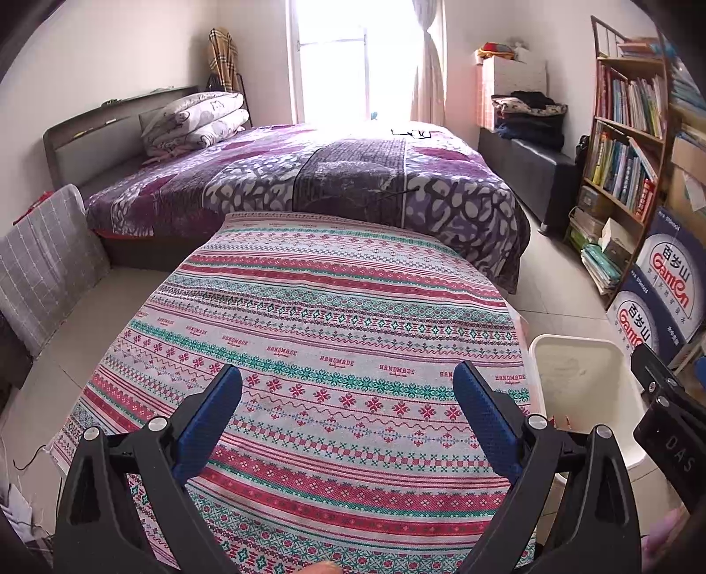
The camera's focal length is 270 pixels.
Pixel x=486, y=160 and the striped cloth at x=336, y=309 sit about 219.2 cm from each other.
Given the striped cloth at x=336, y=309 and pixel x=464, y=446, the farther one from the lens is the striped cloth at x=336, y=309.
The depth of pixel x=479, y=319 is 34.5 cm.
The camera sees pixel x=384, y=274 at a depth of 42.1 cm.
